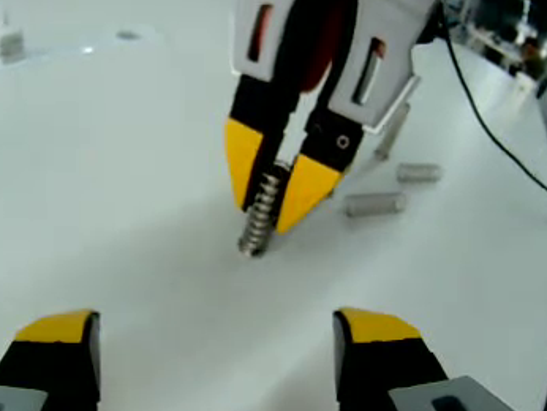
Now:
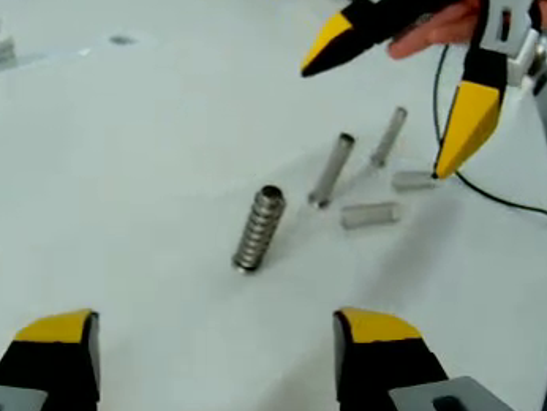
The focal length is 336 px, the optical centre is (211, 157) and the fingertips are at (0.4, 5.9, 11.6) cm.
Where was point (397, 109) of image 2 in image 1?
[401, 105]
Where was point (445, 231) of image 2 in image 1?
[447, 222]
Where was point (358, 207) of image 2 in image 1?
[361, 196]
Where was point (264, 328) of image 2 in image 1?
[268, 318]
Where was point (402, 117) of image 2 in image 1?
[405, 112]
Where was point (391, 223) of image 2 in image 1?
[394, 213]
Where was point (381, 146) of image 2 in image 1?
[384, 140]
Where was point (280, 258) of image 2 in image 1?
[284, 250]
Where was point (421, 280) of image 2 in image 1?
[424, 272]
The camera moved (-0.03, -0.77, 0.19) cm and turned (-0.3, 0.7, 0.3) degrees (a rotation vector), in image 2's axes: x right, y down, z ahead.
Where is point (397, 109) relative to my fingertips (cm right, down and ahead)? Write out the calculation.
Match in image 1: (401, 105)
Lens distortion: too large to triangulate
Estimated depth ≈ 25.2 cm
Right of the camera ≈ 15.8 cm
Down from the camera ≈ -4.1 cm
Offset = (right, down, depth) - fingertips = (15.8, -4.1, 25.2) - (0.4, 5.9, 11.6) = (15.4, -10.0, 13.6) cm
Would closing now pinch that exact spot? no
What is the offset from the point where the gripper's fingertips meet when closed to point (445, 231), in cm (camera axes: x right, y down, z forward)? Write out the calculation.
Match in image 1: (447, 222)
Lens distortion: too large to triangulate
Estimated depth ≈ 22.2 cm
Right of the camera ≈ 19.2 cm
Down from the camera ≈ 6.1 cm
Offset = (right, down, depth) - fingertips = (19.2, 6.1, 22.2) - (0.4, 5.9, 11.6) = (18.8, 0.2, 10.6) cm
Would closing now pinch that exact spot? no
